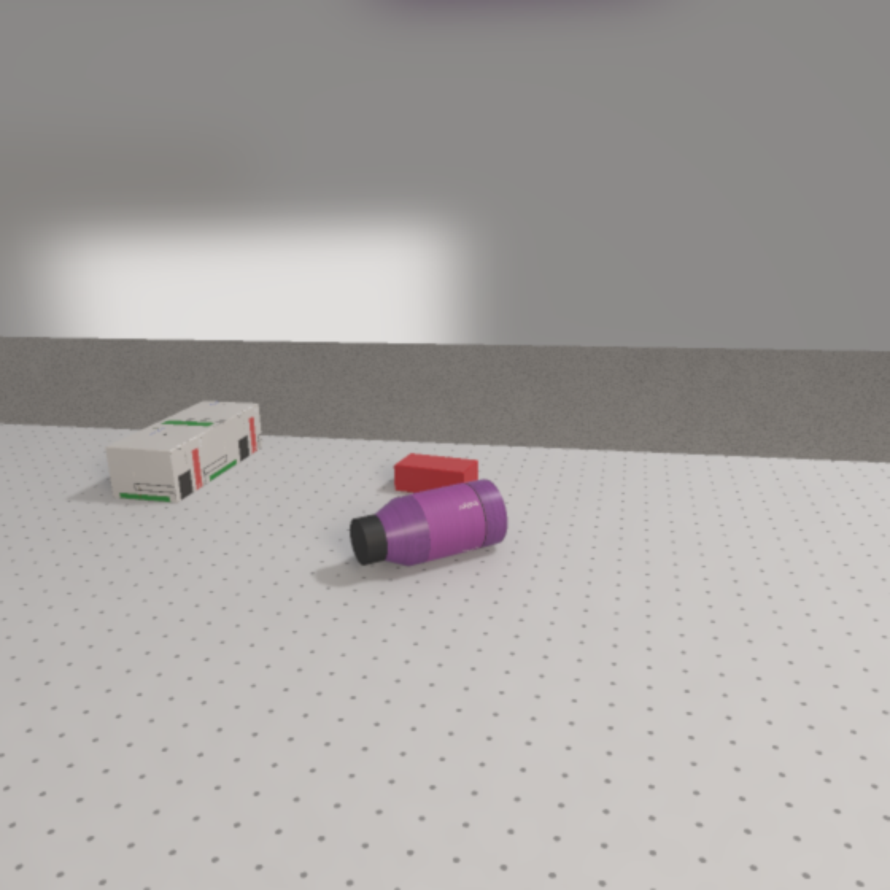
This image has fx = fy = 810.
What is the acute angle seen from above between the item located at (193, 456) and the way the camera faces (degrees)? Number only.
15
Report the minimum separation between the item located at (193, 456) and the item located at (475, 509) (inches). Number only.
7.4
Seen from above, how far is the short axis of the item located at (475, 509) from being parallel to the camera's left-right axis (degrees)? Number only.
62
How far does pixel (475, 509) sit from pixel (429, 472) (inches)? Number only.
4.8
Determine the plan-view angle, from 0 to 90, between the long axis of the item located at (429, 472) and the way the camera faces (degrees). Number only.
67
